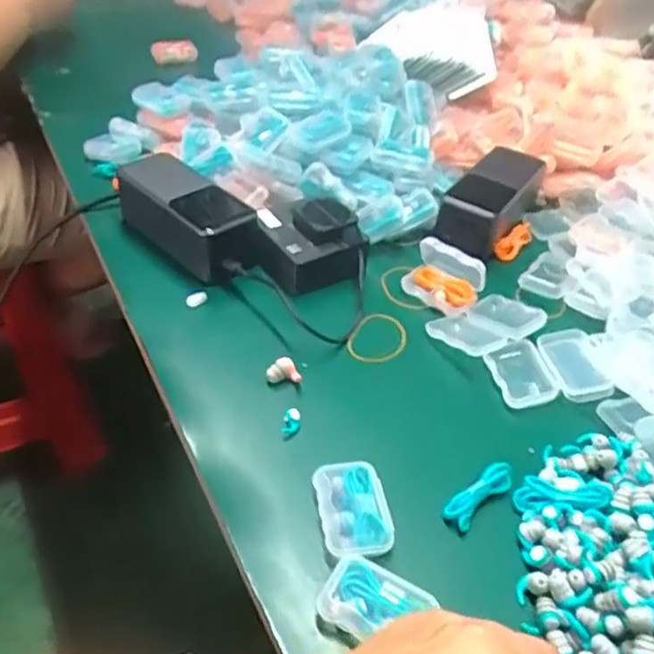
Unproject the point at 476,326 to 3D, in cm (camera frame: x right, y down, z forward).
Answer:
(11.1, -0.1, 48.9)

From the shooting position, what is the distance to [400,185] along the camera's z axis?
580mm

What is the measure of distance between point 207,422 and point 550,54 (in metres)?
0.582

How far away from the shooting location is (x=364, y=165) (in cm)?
57.9

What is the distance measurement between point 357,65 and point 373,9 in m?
0.226

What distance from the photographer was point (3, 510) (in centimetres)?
115.4

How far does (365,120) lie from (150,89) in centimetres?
21.0

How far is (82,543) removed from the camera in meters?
1.033

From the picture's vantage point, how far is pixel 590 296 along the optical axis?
502mm

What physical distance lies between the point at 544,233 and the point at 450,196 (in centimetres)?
10.0

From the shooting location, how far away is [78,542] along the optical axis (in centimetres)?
103.3

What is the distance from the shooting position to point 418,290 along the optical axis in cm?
51.0

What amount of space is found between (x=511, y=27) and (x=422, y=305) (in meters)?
0.439

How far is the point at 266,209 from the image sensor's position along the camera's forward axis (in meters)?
0.532

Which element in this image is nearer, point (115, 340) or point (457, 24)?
point (457, 24)

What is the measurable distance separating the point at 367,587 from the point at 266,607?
0.051m

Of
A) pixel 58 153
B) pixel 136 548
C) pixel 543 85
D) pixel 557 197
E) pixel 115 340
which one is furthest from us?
pixel 115 340

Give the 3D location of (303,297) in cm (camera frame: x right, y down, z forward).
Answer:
(-1.7, -2.2, 49.9)

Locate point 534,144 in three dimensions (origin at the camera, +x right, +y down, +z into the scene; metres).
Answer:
(0.202, -0.177, 0.643)

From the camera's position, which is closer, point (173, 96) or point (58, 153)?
point (173, 96)

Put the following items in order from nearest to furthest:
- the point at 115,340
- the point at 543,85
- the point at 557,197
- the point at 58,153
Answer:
the point at 557,197
the point at 543,85
the point at 58,153
the point at 115,340

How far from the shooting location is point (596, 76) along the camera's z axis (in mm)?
707

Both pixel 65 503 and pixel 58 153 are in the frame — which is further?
pixel 65 503
